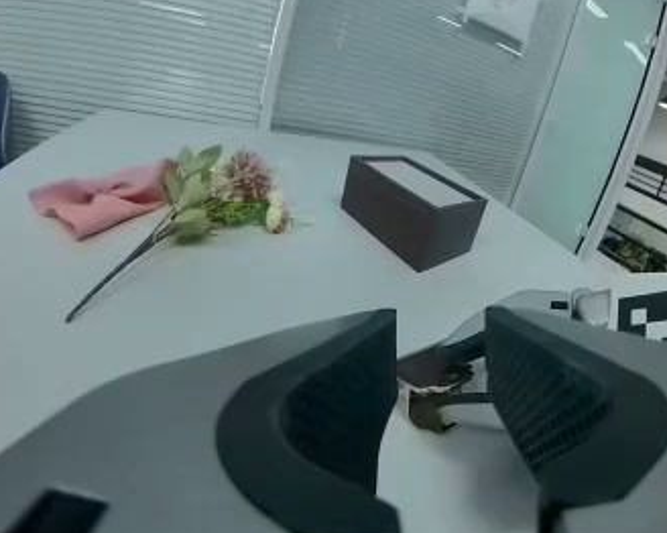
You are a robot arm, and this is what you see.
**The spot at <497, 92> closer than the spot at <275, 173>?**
no

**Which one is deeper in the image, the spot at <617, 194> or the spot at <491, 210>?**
spot at <617, 194>

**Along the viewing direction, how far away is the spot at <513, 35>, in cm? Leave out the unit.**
74

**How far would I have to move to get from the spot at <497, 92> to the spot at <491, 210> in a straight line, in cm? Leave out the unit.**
61

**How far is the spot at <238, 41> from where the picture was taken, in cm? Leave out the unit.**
69

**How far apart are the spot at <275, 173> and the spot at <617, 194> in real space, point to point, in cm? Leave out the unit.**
215

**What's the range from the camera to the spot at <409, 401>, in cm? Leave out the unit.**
24

